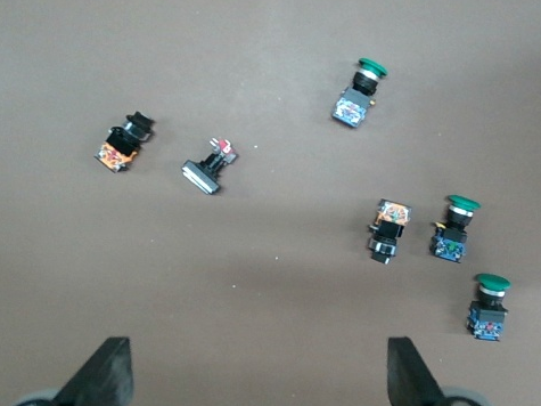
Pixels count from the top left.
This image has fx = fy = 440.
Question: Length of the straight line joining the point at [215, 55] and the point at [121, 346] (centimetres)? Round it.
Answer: 45

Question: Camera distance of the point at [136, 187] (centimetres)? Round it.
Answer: 57

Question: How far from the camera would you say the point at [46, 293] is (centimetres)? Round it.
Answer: 59

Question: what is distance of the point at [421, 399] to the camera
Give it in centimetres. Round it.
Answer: 11

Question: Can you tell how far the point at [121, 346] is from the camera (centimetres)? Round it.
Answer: 15

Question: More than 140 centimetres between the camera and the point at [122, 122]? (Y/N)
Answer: N.

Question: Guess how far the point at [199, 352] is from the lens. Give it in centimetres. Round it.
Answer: 59

